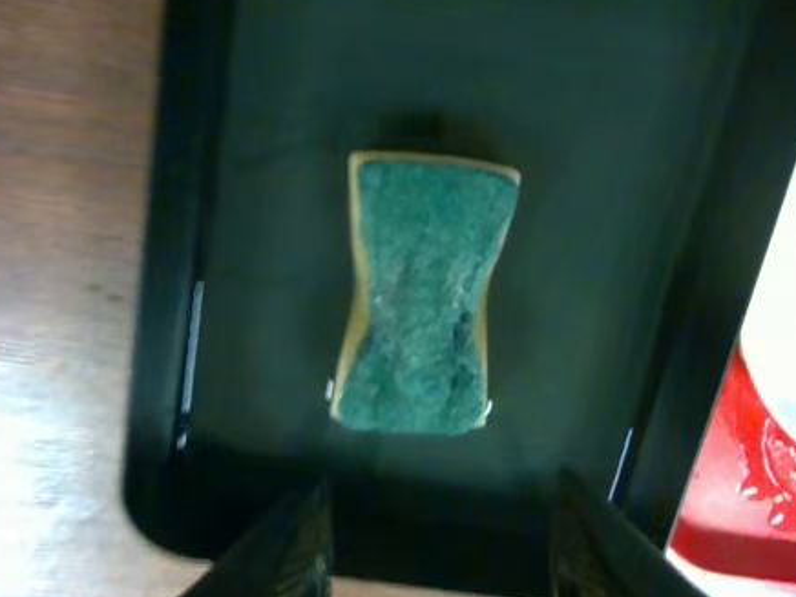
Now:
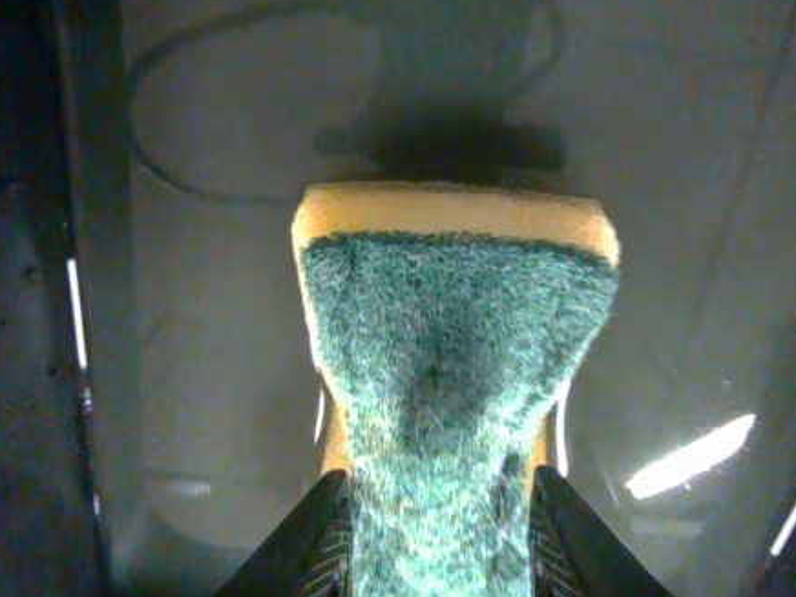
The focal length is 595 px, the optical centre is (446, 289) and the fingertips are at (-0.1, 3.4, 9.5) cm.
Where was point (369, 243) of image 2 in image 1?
[395, 163]
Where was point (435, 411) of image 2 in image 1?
[423, 258]
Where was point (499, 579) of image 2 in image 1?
[457, 391]
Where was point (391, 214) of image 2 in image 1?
[404, 154]
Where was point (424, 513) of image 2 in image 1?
[414, 331]
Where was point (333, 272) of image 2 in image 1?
[375, 176]
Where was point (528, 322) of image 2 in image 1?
[473, 213]
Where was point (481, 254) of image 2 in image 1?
[450, 166]
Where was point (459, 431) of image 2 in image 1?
[435, 275]
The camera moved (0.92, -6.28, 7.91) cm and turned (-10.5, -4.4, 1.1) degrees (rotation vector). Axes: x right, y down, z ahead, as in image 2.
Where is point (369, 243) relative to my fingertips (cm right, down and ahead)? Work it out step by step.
Same point in image 1: (395, 163)
Lens distortion: small
Without the rotation = (395, 163) rotated by (10.5, 4.4, -1.1) degrees = (436, 44)
Parallax in y = 44 − 243 = -199 px
Pixels from centre = 44 − 289 = -245 px
Depth = (focal length × move down − pixels from centre × move ahead) / parallax = (595 × (-6.28) − (-245) × 7.91) / (-199) = (-3736.6 − (-1937.95)) / (-199) = -1798.65 / (-199) = 9.0 cm
Right of the camera = (x − centre x) × depth / focal length = (369 − 446) × 9.0 / 595 = -1.2 cm
Down from the camera = (y − centre y) × depth / focal length = (243 − 289) × 9.0 / 595 = -0.7 cm
From the fingertips = (right, down, depth) − fingertips = (-1.2, -0.7, 9.0) − (-0.1, 3.4, 9.5) = (-1.1, -4.1, -0.5) cm
Between the fingers? no
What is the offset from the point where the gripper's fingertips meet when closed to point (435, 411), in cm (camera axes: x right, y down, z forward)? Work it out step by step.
Same point in image 1: (423, 258)
Lens distortion: small
Without the rotation = (423, 258) rotated by (10.5, 4.4, -1.1) degrees = (467, 146)
Parallax in y = 146 − 411 = -265 px
Pixels from centre = 146 − 289 = -143 px
Depth = (focal length × move down − pixels from centre × move ahead) / parallax = (595 × (-6.28) − (-143) × 7.91) / (-265) = (-3736.6 − (-1131.13)) / (-265) = -2605.47 / (-265) = 9.8 cm
Right of the camera = (x − centre x) × depth / focal length = (435 − 446) × 9.8 / 595 = -0.2 cm
Down from the camera = (y − centre y) × depth / focal length = (411 − 289) × 9.8 / 595 = 2.0 cm
From the fingertips = (right, down, depth) − fingertips = (-0.2, 2.0, 9.8) − (-0.1, 3.4, 9.5) = (-0.1, -1.4, 0.3) cm
Between the fingers? maybe
